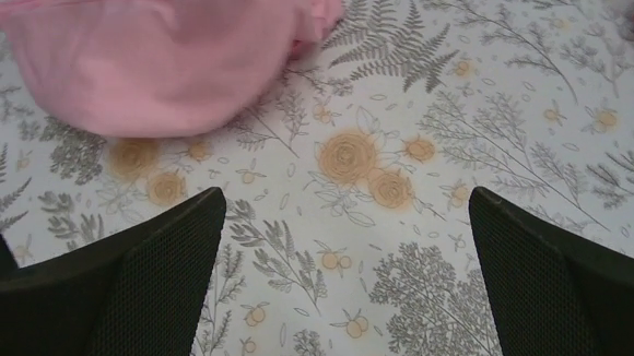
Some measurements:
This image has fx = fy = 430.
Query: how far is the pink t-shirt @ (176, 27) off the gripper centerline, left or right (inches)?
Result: Left 4.4 inches
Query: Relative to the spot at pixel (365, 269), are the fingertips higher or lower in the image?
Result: Higher
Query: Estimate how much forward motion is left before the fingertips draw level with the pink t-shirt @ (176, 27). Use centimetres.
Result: 15.3 centimetres
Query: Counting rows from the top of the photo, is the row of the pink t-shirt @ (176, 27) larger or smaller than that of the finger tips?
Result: Smaller
